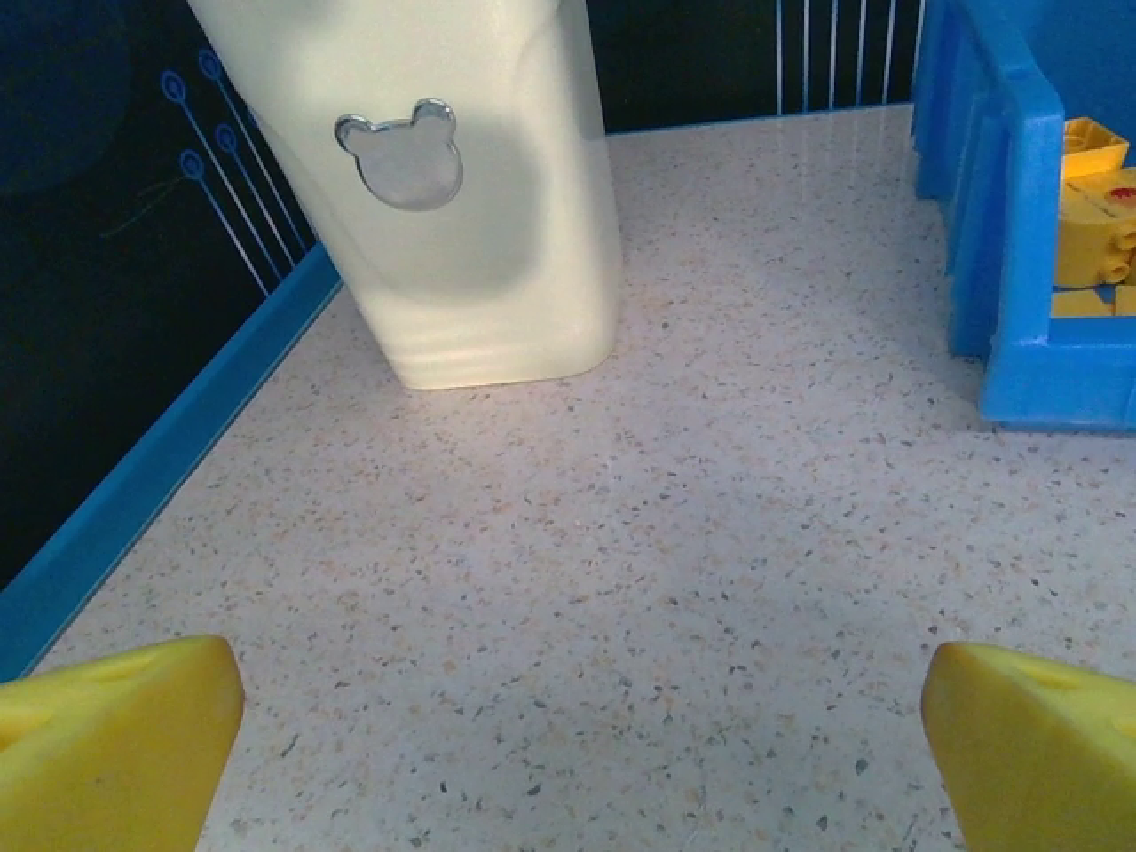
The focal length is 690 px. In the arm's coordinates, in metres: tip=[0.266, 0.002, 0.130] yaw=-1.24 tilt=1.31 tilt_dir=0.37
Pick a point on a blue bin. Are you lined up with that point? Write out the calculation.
Blue bin: at (1007, 70)
Spot straight below the gripper: below the picture
Offset right in the picture: about 0.140 m
Offset up in the picture: about 0.196 m
Picture right, in the arm's axes = (cos(yaw), sin(yaw)) = (cos(-1.24), sin(-1.24)) = (0.325, -0.946)
Picture up, in the arm's axes = (-sin(yaw), cos(yaw)) = (0.946, 0.325)
Move = offset right * picture right + offset up * picture up = 0.140 * (0.325, -0.946) + 0.196 * (0.946, 0.325) = (0.231, -0.069) m
Target = tip + move = (0.266, 0.002) + (0.231, -0.069) = (0.497, -0.067) m
Distance to move = sqrt(0.231^2 + (-0.069)^2) = 0.241 m
Lined up (within 0.02 m)? 0.241 >= 0.02, so no
